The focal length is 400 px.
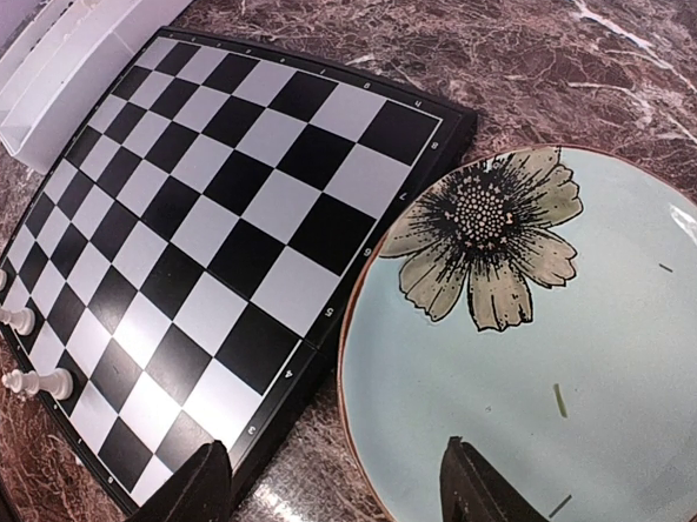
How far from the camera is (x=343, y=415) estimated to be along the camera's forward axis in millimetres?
156

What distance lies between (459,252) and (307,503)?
0.138 meters

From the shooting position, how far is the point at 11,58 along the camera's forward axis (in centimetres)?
35.3

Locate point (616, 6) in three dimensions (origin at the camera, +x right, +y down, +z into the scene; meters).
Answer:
(0.201, -0.188, 0.213)

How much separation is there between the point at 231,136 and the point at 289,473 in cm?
18.5

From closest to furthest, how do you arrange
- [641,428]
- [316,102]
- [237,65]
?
[641,428] < [316,102] < [237,65]

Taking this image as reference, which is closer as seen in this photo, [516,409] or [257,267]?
[516,409]

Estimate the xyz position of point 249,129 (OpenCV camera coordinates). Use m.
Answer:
(-0.057, -0.076, 0.219)

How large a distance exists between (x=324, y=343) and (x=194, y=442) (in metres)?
0.081

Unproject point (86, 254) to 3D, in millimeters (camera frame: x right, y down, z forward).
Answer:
(-168, -4, 221)

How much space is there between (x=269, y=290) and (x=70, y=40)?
14.90 inches

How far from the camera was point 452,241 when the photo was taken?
17.7 cm

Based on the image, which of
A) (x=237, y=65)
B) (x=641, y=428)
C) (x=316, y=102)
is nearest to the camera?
(x=641, y=428)

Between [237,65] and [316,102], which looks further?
[237,65]

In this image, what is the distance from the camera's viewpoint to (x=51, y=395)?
0.197m

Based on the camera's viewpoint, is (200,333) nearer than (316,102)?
Yes

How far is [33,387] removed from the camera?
0.554 ft

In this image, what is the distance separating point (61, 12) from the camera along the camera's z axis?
14.81 inches

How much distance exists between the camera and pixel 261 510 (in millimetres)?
170

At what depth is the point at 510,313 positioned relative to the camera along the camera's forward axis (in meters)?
0.167

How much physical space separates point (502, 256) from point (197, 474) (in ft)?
0.491

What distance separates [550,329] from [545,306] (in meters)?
0.011

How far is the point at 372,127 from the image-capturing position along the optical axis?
7.92 inches
